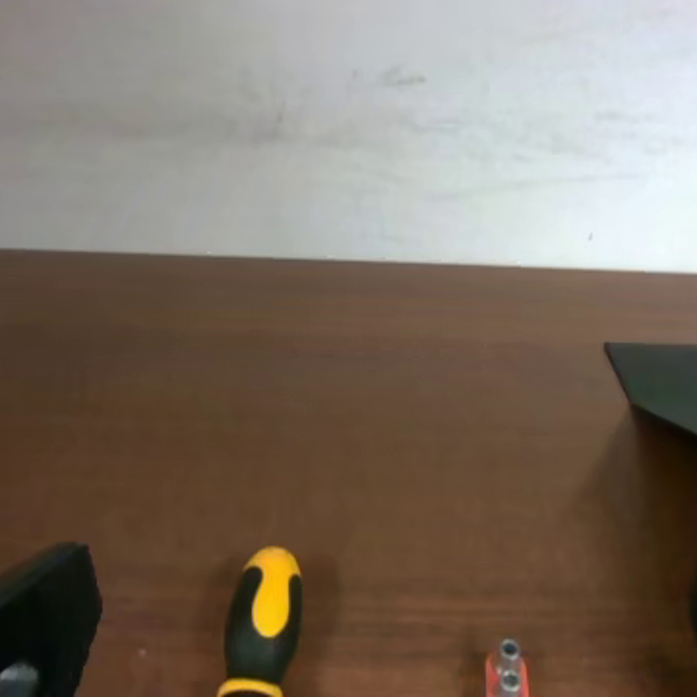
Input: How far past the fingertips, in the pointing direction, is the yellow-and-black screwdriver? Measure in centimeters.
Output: 11
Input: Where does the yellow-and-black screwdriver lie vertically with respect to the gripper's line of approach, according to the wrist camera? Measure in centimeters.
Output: 13 down
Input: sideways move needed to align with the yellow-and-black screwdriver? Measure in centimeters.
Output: 5 to the left
